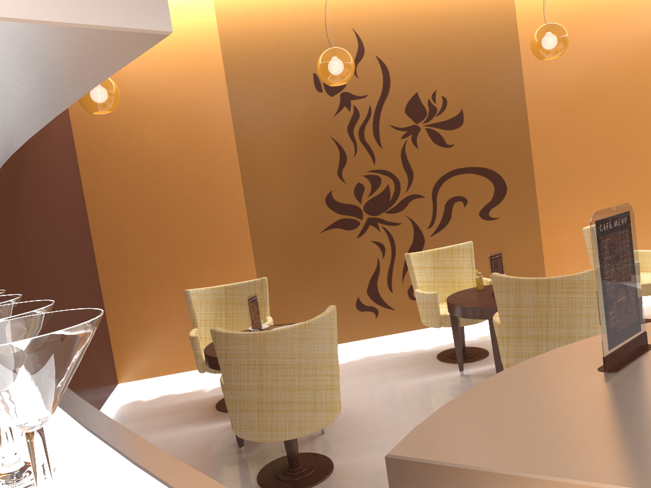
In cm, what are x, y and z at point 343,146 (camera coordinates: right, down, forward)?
(19, -100, 577)

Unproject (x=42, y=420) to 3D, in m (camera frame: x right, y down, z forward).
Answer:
(-0.23, 0.14, 0.45)

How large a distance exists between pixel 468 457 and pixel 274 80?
16.5 feet

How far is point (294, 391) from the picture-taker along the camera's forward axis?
10.1ft

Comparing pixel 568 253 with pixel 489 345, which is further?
pixel 568 253

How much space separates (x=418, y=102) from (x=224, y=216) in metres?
2.31

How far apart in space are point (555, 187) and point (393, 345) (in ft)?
8.09

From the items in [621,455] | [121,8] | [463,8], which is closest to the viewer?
[121,8]

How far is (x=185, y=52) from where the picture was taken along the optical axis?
5.50m

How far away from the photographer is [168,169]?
18.2ft

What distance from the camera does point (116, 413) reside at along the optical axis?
5.05 m

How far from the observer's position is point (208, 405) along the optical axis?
193 inches

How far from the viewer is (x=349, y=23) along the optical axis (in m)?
5.70

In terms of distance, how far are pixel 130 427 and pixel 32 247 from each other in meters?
1.74

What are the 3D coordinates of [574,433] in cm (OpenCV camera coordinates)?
(51, 39, 116)

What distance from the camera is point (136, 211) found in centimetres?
553

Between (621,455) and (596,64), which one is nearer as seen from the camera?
(621,455)

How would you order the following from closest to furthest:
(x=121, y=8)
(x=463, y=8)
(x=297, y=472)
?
(x=121, y=8), (x=297, y=472), (x=463, y=8)

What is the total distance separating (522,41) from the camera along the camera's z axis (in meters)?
5.96

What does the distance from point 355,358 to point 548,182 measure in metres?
2.84

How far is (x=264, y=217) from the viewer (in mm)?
5706

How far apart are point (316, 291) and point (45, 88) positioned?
17.5 feet

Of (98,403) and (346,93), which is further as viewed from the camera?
(346,93)
